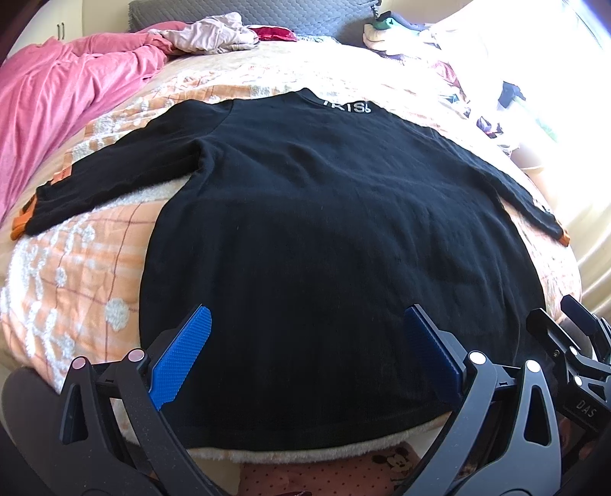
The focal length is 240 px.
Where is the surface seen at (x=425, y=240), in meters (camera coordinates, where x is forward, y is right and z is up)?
(0.191, 0.108, 0.003)

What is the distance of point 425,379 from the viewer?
5.24 inches

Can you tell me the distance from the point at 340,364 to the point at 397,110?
0.512 m

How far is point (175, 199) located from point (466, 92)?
205.3cm

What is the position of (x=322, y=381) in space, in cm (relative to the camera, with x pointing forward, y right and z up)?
(13.0, 1.1, -8.8)

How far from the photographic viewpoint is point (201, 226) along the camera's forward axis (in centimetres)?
15.9

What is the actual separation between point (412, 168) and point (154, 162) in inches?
12.45

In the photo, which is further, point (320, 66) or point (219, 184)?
point (320, 66)

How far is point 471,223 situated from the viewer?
0.222 meters

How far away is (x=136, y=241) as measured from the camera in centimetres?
15.9

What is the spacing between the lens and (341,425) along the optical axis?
12.2 centimetres

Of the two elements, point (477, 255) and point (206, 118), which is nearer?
point (477, 255)

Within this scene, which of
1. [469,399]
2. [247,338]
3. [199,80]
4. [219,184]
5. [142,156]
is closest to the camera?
[469,399]

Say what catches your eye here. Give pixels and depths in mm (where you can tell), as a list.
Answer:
- black long-sleeved sweater (305,213): 181 mm
- pink duvet (58,91)

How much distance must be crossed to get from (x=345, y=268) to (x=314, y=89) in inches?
17.08

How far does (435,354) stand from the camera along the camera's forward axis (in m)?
0.073

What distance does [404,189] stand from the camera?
230 millimetres

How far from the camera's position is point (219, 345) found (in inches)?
5.10
